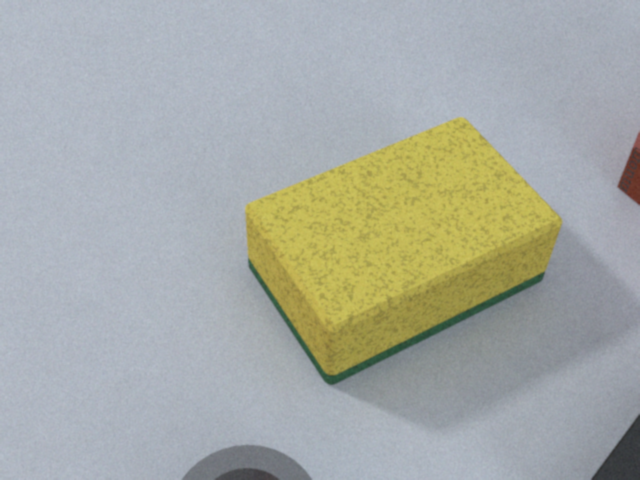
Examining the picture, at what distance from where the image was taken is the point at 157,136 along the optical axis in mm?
426

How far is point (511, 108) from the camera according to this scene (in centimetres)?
44.3

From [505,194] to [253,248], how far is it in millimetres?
99

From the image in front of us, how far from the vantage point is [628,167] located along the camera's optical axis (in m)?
0.400

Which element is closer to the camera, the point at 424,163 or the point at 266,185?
the point at 424,163

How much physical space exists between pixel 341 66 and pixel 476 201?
135 mm

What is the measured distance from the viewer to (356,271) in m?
0.332

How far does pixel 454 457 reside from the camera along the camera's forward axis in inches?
12.96

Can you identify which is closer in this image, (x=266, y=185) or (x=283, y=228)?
(x=283, y=228)

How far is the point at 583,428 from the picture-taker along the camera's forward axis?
1.107ft

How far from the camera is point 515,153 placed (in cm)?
42.4

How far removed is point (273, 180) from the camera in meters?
0.410

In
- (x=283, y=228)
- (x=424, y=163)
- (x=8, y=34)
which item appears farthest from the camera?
(x=8, y=34)

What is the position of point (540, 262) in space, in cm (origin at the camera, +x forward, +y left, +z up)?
(36.4, -8.6, -0.9)

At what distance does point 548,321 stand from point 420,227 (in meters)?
0.067

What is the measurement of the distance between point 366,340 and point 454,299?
3.9cm

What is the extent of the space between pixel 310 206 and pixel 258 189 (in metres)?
0.061

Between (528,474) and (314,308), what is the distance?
0.310ft

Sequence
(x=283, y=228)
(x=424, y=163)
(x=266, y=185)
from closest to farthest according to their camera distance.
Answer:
1. (x=283, y=228)
2. (x=424, y=163)
3. (x=266, y=185)

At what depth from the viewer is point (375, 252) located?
1.107 feet

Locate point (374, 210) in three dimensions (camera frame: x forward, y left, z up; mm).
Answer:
(350, -20, 11)

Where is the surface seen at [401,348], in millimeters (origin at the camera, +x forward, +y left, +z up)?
(353, -31, -41)
